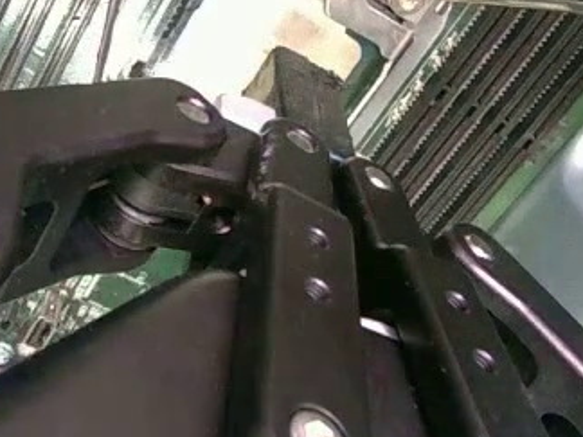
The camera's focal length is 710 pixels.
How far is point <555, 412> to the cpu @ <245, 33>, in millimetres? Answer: Approximately 115mm.
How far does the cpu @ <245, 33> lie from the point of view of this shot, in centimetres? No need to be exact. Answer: It's about 18cm away.
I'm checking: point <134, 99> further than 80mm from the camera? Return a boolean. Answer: true
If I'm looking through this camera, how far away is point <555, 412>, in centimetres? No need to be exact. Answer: Depth: 11cm.
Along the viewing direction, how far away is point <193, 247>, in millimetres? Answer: It's 116mm away.
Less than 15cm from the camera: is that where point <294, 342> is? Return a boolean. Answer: true
